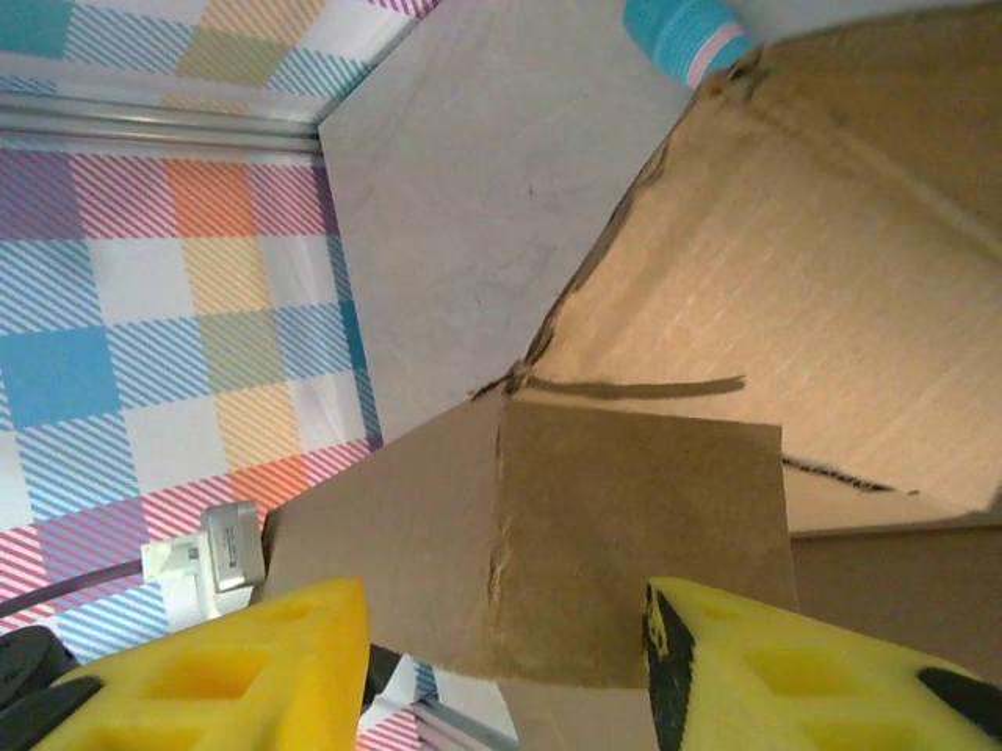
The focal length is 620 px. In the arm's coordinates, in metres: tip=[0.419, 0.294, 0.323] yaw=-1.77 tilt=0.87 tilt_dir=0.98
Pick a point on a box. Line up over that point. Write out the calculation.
Box: at (627, 532)
Spot straight below the gripper: (512, 605)
Offset right in the image ≈ 0.005 m
Offset up in the image ≈ 0.008 m
Image right, in the arm's axes = (cos(yaw), sin(yaw)) = (cos(-1.77), sin(-1.77)) = (-0.198, -0.980)
Image up, in the arm's axes = (-sin(yaw), cos(yaw)) = (0.980, -0.198)
Move = offset right × image right + offset up × image up = 0.005 × (-0.198, -0.980) + 0.008 × (0.980, -0.198) = (0.007, -0.006) m
New position = tip + move = (0.419, 0.294) + (0.007, -0.006) = (0.426, 0.288) m
Distance to move = √(0.007² + (-0.006)²) = 0.009 m
Lined up before the move (within 0.02 m)? 0.009 < 0.02, so yes
